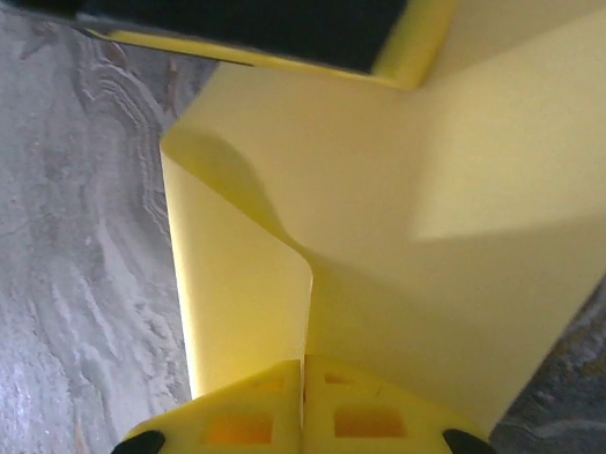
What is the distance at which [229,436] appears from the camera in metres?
0.074

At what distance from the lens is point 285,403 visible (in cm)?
7.3

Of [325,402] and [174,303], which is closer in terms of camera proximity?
[325,402]

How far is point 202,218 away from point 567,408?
0.280 feet

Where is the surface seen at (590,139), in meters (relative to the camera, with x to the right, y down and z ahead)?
(0.052, -0.016, 0.082)

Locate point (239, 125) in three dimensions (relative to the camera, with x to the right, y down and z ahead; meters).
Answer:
(-0.015, -0.025, 0.108)

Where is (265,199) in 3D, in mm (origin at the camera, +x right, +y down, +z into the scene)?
(-9, -7, 105)

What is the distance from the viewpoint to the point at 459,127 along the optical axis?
90mm

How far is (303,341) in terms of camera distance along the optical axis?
3.93 inches

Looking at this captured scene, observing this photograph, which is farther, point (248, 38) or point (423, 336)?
point (423, 336)

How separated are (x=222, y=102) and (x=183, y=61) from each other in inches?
0.97

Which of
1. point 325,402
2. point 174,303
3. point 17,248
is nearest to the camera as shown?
point 325,402

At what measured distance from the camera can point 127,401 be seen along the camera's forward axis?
12.2 cm

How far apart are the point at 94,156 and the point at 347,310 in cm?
9.1

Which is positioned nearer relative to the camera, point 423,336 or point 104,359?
point 423,336

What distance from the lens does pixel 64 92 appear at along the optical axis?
14.2 centimetres

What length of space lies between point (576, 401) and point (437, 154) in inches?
2.05

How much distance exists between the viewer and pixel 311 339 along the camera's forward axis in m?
0.099

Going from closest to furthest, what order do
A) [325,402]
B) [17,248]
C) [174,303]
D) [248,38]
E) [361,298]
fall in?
1. [248,38]
2. [325,402]
3. [361,298]
4. [174,303]
5. [17,248]

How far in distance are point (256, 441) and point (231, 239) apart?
0.047 m

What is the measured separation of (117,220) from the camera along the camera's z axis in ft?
0.423

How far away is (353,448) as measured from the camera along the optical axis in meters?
0.060
